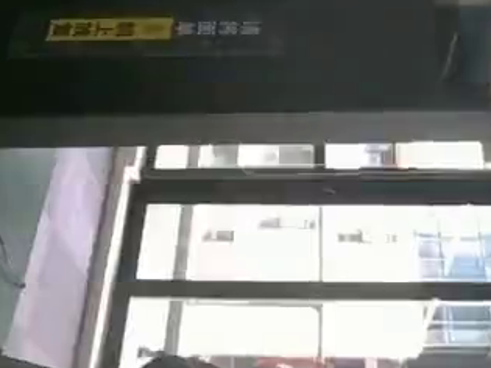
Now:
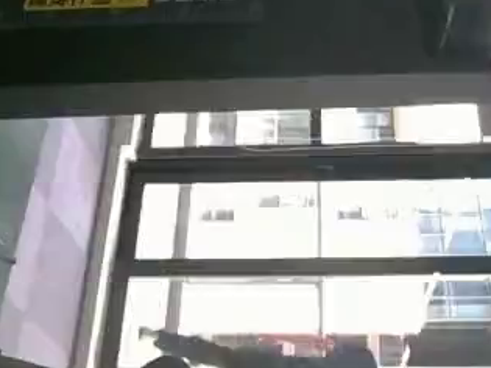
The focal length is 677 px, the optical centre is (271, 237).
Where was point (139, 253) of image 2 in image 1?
[140, 273]
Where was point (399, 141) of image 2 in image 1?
[401, 166]
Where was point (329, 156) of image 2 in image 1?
[331, 180]
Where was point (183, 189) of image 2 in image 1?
[184, 210]
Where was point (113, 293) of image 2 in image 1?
[113, 313]
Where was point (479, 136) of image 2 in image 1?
[481, 162]
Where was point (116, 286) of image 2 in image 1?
[116, 306]
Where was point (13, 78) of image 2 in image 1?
[34, 108]
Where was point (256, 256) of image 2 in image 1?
[257, 278]
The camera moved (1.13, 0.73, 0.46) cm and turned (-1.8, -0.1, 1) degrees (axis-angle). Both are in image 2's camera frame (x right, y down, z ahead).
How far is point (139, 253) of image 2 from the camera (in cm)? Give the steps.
In image 1: (140, 273)
Lens distortion: small
Without the rotation = (140, 273) rotated by (1.8, 0.1, -1) degrees = (142, 254)
Parallax in x = 142 − 139 = 3 px, too small to triangulate
Depth ≈ 312.9 cm
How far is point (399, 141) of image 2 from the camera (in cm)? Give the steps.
In image 1: (401, 166)
Lens distortion: small
Without the rotation = (401, 166) rotated by (1.8, 0.1, -1) degrees = (401, 142)
Parallax in x = 401 − 399 = 2 px, too small to triangulate
Depth ≈ 309.4 cm
